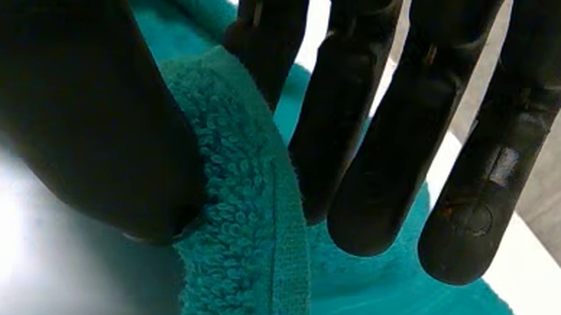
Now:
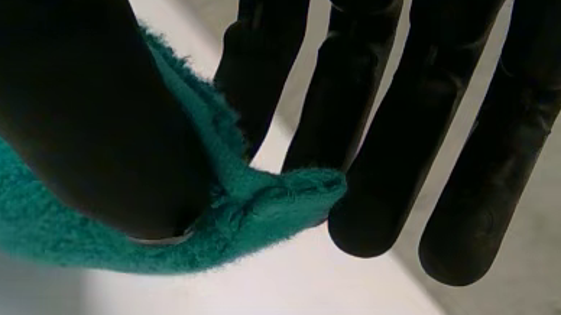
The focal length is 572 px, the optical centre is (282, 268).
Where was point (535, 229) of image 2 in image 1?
out of view
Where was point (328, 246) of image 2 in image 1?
out of view
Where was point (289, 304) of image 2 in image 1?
out of view
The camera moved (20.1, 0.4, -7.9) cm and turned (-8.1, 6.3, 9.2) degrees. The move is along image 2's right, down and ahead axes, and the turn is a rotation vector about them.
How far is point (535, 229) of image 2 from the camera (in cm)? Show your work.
Match in image 1: out of view, so can't triangulate
Estimated depth ~ 62.0 cm
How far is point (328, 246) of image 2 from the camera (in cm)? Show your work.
Match in image 1: out of view, so can't triangulate
Estimated depth ~ 63.9 cm
